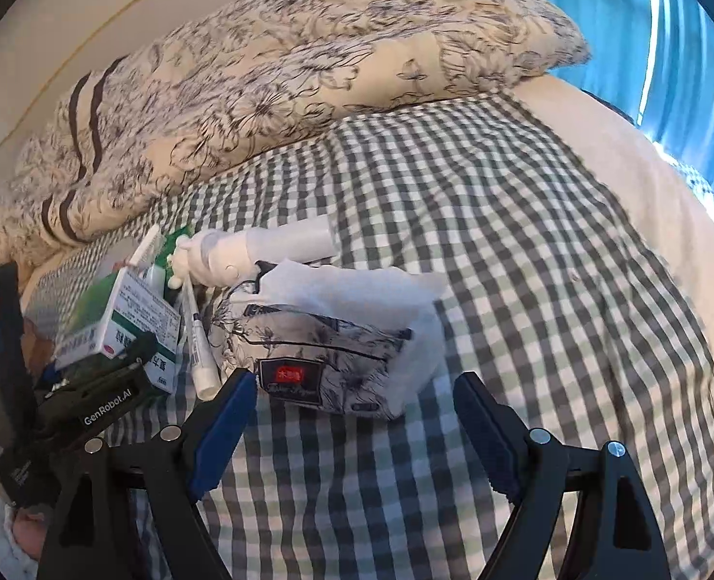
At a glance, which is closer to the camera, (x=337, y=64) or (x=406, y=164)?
(x=406, y=164)

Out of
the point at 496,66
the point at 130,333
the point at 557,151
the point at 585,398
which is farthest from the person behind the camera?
the point at 496,66

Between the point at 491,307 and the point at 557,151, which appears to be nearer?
the point at 491,307

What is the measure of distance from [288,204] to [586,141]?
12.92 inches

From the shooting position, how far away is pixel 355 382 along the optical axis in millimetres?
148

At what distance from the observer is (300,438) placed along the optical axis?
159 millimetres

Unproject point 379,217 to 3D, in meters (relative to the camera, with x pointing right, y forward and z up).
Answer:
(0.018, 0.234, 0.058)

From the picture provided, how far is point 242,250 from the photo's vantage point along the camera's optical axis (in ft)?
0.676

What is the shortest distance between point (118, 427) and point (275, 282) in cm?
21.5

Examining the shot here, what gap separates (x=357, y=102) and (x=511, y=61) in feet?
0.775

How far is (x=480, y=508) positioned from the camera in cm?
10.9

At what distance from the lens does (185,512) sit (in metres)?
0.041

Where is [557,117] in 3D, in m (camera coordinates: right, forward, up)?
(0.242, 0.256, 0.209)

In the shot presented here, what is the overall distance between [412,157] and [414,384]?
214mm

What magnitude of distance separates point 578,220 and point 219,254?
10.98 inches

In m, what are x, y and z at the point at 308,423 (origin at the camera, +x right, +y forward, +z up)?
(-0.029, 0.164, -0.079)

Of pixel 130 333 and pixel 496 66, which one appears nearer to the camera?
pixel 130 333

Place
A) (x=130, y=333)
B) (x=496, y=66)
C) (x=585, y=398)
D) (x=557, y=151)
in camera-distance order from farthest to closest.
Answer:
(x=496, y=66) → (x=557, y=151) → (x=130, y=333) → (x=585, y=398)

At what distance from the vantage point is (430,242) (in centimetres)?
20.6

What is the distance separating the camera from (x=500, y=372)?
146 mm

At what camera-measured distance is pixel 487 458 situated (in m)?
0.073

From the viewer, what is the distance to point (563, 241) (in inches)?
6.93

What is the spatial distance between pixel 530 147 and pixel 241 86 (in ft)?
1.287
